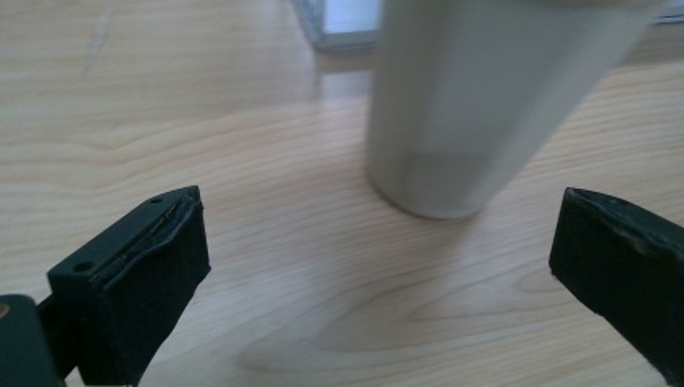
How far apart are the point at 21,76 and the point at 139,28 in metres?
0.08

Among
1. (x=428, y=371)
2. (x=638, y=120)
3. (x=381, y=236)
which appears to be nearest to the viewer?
(x=428, y=371)

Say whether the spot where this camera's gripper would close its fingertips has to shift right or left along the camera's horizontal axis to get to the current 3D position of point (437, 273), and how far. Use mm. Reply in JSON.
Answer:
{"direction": "right", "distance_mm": 33}

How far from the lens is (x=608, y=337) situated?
14.6cm

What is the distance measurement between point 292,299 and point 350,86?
0.467ft

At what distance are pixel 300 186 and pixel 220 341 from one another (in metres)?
0.08

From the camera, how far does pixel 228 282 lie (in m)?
0.15

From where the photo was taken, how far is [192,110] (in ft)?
0.67

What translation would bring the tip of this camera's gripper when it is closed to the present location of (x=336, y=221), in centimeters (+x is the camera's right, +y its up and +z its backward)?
(-1.2, -0.6, -5.5)

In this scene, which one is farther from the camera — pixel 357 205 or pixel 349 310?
pixel 357 205

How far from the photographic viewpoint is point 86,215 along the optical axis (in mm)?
161

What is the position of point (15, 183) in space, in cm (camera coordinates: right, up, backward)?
(-15.8, 0.5, -16.8)

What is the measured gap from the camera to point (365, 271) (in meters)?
0.15

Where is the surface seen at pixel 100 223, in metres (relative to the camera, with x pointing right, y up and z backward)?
(-0.110, -0.013, -0.159)

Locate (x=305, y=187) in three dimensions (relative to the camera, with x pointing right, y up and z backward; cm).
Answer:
(-1.9, 0.3, -17.9)

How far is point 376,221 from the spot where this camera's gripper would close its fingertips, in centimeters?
5.8

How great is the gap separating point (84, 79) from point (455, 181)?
22.6 cm

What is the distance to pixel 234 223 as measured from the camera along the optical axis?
0.16 meters

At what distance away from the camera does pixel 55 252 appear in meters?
0.15

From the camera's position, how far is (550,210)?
0.18 m

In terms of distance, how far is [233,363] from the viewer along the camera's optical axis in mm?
130

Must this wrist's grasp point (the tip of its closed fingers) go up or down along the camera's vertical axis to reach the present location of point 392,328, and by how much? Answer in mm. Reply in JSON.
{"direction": "down", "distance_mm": 47}

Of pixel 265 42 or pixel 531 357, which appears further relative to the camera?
pixel 265 42

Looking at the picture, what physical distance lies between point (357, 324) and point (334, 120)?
11.8 cm

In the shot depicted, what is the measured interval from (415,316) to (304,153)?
101mm

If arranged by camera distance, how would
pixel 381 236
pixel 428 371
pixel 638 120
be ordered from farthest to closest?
1. pixel 638 120
2. pixel 381 236
3. pixel 428 371
